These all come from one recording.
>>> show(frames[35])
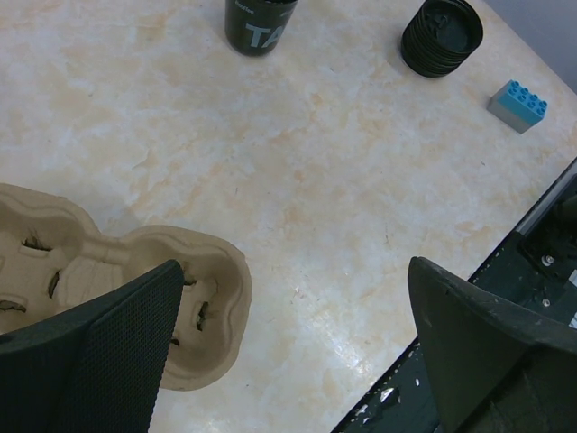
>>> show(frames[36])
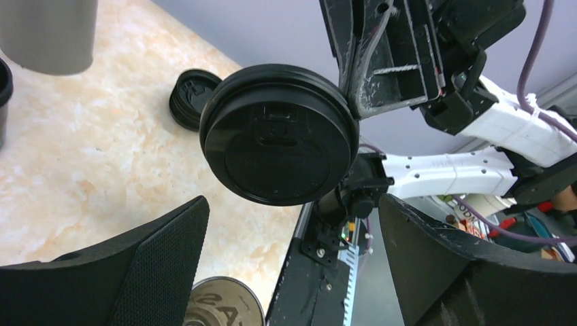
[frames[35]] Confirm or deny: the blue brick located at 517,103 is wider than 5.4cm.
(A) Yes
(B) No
A

